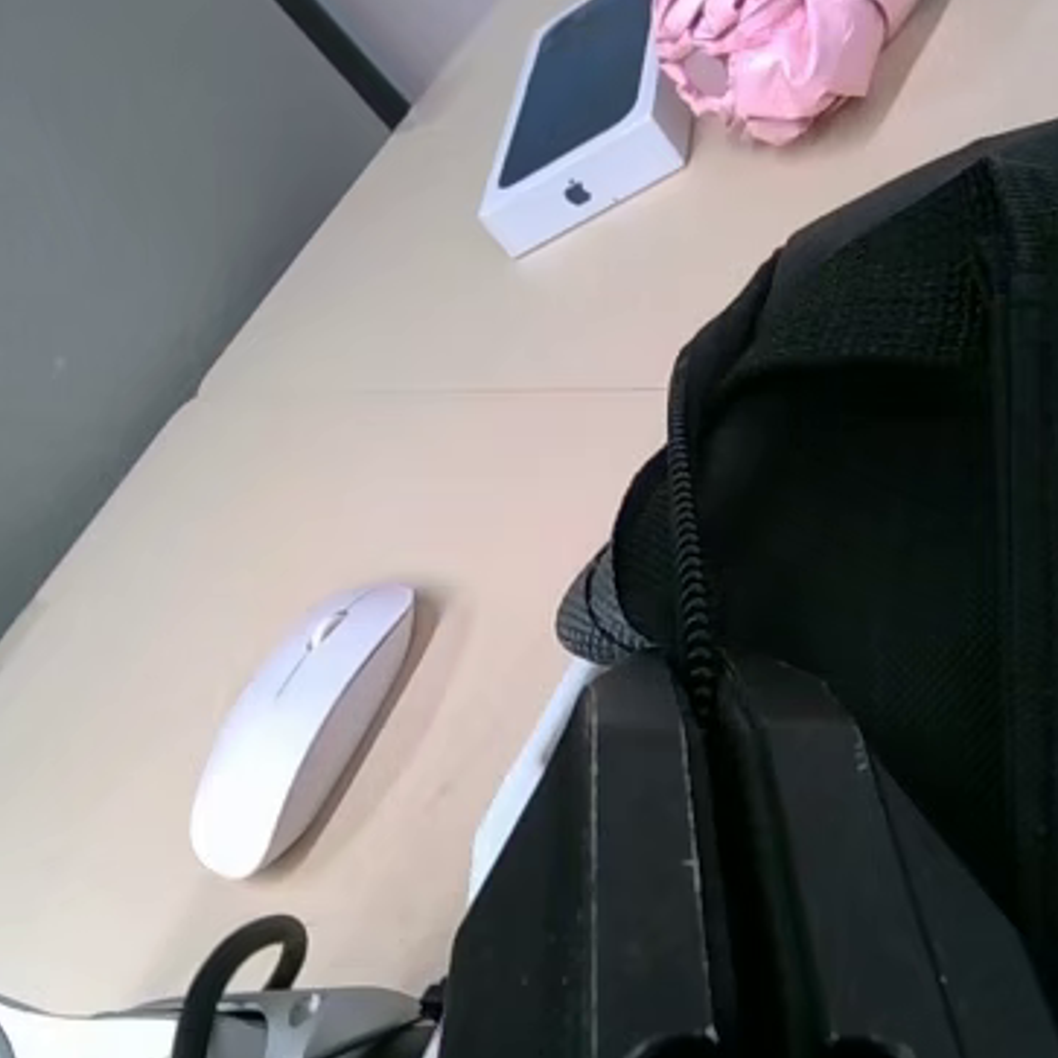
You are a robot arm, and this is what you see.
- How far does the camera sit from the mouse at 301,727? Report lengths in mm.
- 365 mm or so.
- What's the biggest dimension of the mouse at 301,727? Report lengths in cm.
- 10.9 cm.
